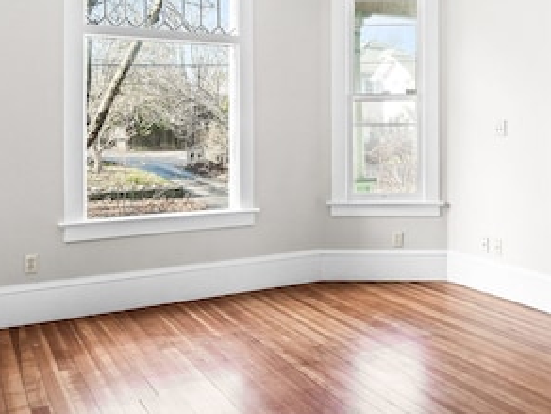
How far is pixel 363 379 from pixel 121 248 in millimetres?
2176

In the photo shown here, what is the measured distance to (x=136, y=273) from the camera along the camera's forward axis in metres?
4.98

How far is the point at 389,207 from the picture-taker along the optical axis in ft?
17.7

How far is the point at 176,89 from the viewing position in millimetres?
5016

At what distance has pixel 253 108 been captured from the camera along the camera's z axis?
5208 millimetres

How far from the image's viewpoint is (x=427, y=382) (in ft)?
11.0

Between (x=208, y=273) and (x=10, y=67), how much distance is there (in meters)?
1.95

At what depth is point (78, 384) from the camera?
3.58 m

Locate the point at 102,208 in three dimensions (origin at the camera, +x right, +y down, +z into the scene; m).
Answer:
(-1.17, 0.00, 4.89)

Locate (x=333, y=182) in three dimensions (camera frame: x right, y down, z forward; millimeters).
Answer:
(478, -203, 5478)

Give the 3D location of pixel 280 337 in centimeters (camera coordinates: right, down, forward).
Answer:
(5, 77, 416)

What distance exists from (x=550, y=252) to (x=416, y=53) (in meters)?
1.92

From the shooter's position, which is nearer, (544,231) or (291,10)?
(544,231)

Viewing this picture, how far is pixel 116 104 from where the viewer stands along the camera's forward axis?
4.84 meters

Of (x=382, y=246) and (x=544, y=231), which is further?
(x=382, y=246)

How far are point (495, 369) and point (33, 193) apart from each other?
306 cm

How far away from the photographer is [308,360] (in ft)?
12.3

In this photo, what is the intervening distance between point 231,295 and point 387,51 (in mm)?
2277

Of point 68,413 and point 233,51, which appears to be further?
point 233,51

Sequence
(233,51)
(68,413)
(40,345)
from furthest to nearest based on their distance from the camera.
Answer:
(233,51)
(40,345)
(68,413)

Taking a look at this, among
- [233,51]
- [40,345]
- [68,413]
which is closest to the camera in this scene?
[68,413]

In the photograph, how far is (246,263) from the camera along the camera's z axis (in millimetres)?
5345

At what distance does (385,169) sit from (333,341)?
1.86 m
